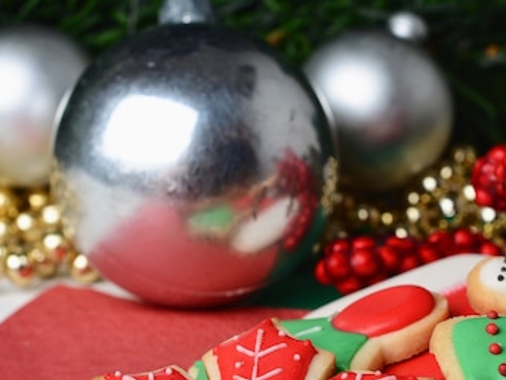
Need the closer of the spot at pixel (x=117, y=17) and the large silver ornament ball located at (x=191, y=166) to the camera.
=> The large silver ornament ball located at (x=191, y=166).
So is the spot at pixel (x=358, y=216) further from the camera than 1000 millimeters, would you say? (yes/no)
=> No.
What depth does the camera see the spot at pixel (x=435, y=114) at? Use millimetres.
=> Approx. 550 millimeters.
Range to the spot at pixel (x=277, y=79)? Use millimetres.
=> Approx. 495 millimeters.
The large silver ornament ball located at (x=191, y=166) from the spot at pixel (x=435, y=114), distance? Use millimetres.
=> Approx. 102 millimeters.
